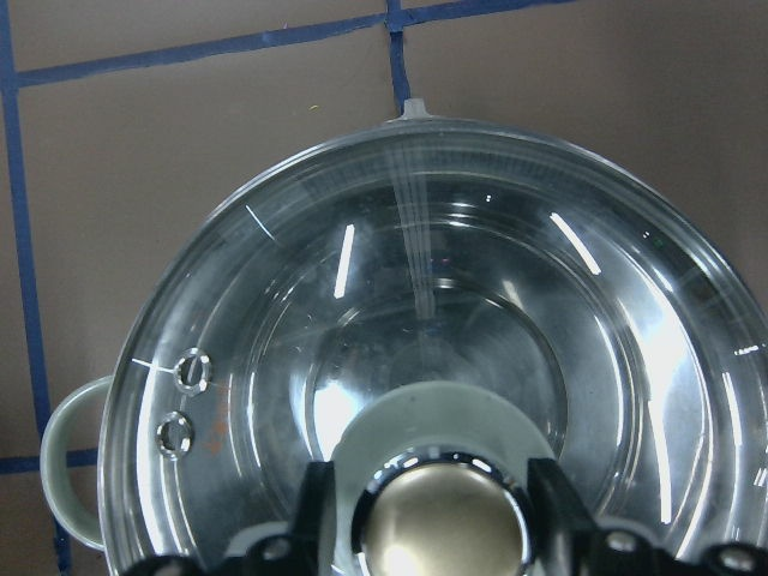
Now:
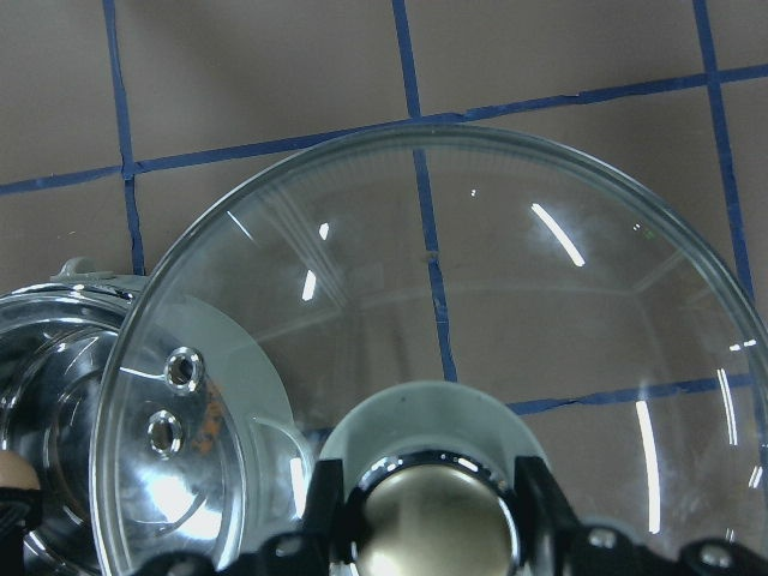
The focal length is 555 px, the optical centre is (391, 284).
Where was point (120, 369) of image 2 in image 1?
moved
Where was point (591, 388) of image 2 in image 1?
out of view
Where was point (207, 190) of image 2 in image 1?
[507, 47]
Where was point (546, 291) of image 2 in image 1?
out of view
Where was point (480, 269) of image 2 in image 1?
out of view
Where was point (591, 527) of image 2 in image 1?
on the gripper
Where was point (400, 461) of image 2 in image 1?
moved
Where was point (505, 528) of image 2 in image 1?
moved
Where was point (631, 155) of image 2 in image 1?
out of view
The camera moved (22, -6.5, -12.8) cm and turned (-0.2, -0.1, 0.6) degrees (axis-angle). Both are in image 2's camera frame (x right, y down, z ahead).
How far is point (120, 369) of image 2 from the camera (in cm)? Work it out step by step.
In image 1: it moved, so can't triangulate
Depth ≈ 20.0 cm
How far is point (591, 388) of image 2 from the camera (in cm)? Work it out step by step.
In image 1: out of view, so can't triangulate
Depth ≈ 43.5 cm
